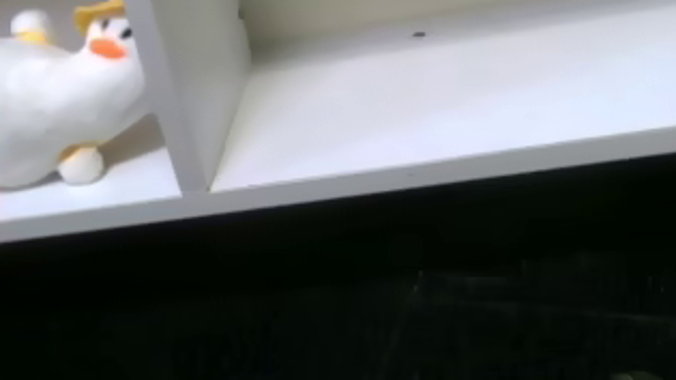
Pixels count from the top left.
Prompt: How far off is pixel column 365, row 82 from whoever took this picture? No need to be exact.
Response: About 40 cm.

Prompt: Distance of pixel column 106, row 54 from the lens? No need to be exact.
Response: About 32 cm.

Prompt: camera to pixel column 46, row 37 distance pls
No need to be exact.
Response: About 35 cm.

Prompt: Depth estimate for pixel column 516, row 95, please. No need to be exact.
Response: About 35 cm.

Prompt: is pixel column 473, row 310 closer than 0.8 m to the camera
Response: Yes.

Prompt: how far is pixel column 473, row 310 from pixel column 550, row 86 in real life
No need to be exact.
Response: About 12 cm.

